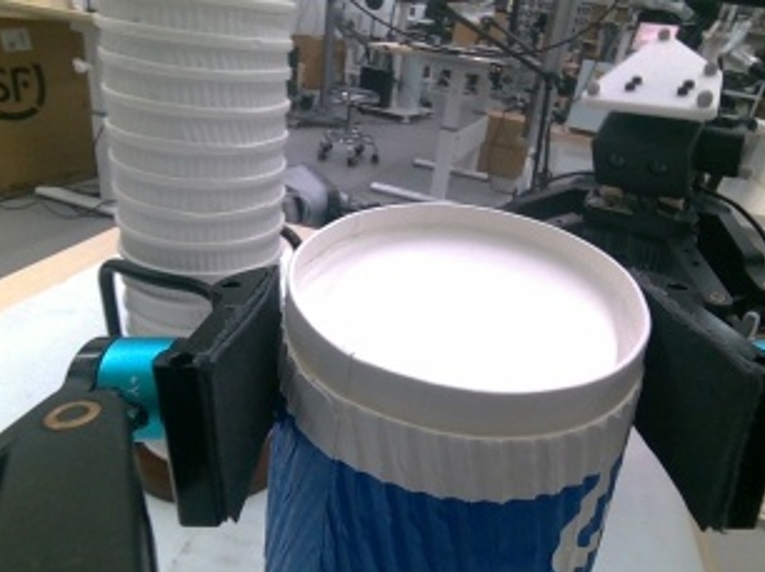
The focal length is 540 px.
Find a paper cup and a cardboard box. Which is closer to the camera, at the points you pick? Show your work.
Paper cup: at (466, 318), depth ≈ 9.1 cm
Cardboard box: at (8, 88), depth ≈ 200.7 cm
Depths: 9.1 < 200.7
Closer: paper cup
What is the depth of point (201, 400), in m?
0.072
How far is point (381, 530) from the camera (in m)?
0.078
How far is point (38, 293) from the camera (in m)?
0.449
